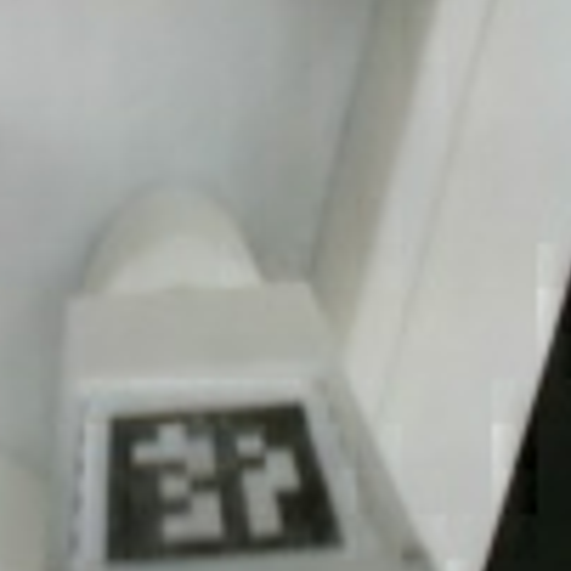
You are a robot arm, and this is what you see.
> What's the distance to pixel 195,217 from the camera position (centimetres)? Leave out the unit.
14.3
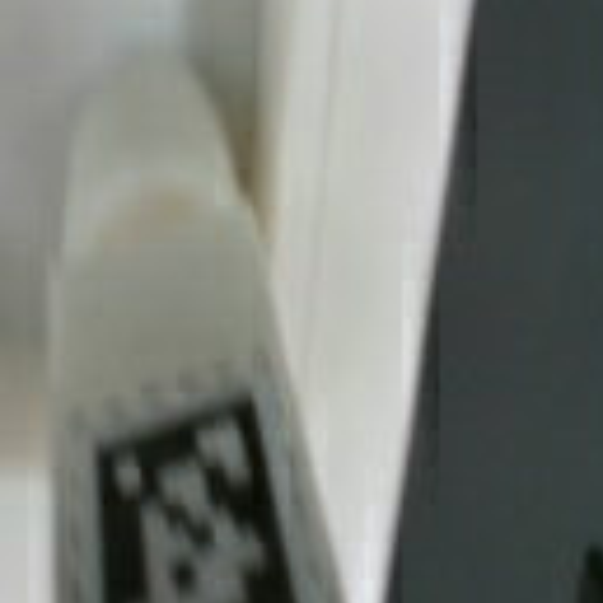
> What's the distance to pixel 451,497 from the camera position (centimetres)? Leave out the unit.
18.6
